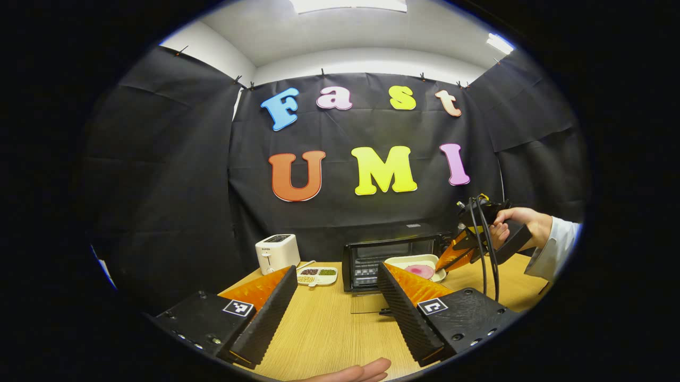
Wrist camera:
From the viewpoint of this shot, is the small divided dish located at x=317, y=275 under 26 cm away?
no
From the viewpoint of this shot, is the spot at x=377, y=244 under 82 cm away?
yes
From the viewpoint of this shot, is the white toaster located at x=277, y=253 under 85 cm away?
yes
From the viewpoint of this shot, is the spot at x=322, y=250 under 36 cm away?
no
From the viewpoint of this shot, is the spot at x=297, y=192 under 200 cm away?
yes
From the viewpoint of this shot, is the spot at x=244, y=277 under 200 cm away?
yes
